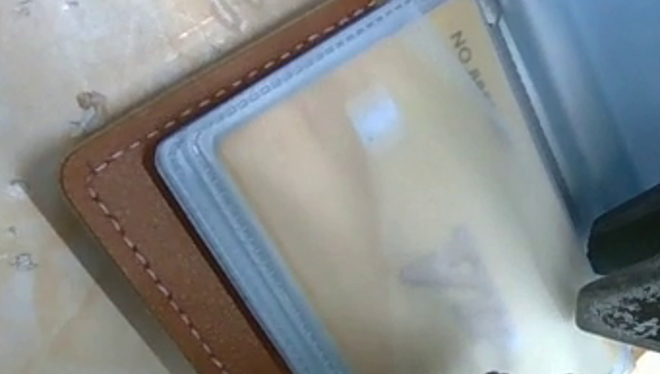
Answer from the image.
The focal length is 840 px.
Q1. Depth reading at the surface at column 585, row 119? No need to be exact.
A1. 6 inches or so.

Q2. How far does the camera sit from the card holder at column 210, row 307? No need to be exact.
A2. The depth is 5 inches.

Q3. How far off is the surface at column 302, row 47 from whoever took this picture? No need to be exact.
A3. Roughly 6 inches.

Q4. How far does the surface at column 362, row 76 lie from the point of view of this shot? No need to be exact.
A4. About 6 inches.

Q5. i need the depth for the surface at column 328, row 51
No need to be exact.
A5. Looks like 6 inches.

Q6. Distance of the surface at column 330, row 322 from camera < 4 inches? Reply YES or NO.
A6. NO

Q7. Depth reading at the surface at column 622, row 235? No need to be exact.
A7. 6 inches or so.

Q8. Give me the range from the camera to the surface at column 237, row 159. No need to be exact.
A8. Close to 5 inches.

